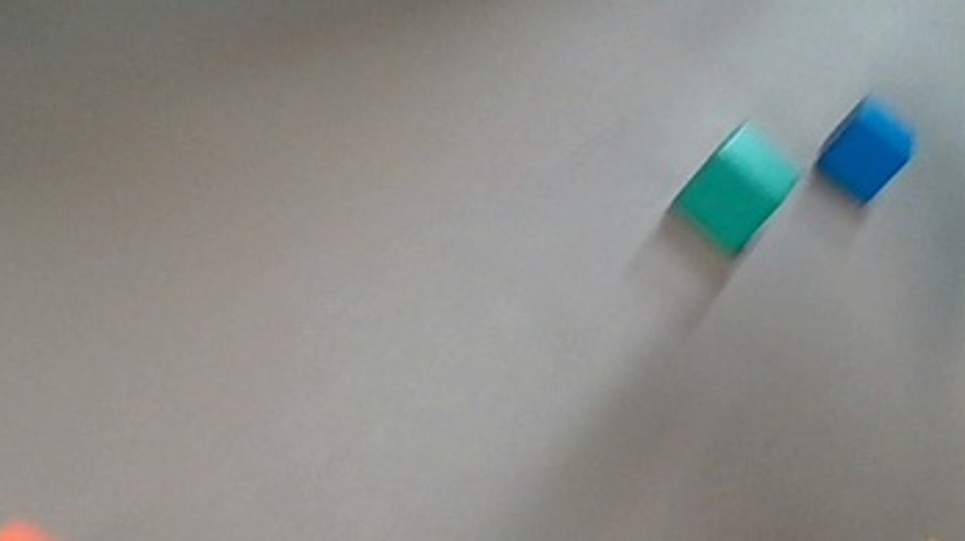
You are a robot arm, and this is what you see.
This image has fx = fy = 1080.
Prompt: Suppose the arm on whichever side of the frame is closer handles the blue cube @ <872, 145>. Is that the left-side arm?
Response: No.

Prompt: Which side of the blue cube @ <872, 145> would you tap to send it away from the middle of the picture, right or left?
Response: Left.

